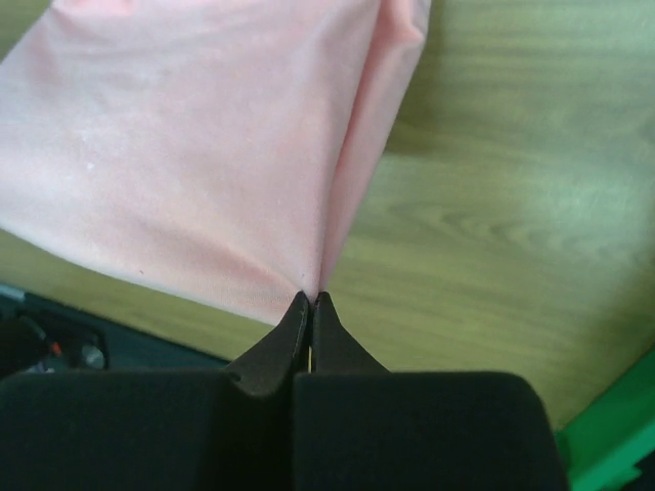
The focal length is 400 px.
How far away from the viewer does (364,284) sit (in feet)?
0.96

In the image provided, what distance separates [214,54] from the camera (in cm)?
22.3

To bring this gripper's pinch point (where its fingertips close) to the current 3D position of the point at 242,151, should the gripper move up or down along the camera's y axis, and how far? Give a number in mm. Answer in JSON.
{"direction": "up", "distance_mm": 70}

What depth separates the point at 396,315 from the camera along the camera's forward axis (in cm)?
29.7

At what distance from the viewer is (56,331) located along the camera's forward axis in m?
0.45

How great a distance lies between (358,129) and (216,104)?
90 mm

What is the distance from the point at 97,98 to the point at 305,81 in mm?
134

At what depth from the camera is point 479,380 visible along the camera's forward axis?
34mm

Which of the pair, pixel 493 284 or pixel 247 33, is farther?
pixel 493 284

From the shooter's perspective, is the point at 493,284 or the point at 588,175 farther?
the point at 493,284

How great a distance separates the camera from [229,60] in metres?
0.22

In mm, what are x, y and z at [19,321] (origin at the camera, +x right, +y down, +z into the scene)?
(-346, 83, 443)

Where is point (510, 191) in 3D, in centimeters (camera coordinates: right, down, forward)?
(10.5, -3.3, 23.3)

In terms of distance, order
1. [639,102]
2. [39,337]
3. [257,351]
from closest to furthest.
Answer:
[257,351], [639,102], [39,337]

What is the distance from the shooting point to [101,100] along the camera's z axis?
0.24 meters

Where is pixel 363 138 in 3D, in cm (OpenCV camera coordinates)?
(1.5, -4.9, 18.1)

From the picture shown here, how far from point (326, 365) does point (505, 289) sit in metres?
0.21

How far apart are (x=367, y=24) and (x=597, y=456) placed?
0.27 m

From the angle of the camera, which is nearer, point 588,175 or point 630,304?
point 588,175

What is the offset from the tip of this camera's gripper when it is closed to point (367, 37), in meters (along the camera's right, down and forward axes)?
(0.024, -0.118, 0.038)

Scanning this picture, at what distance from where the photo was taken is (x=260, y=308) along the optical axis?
16.8 centimetres

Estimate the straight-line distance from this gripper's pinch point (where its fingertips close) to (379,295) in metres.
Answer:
0.15

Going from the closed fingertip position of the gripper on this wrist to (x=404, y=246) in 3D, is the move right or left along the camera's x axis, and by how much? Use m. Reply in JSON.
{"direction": "right", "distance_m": 0.056}

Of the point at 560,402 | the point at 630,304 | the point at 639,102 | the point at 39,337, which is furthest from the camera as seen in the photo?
the point at 39,337

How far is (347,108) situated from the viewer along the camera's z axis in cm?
18.2

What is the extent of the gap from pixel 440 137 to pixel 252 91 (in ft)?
0.36

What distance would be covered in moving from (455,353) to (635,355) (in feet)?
0.36
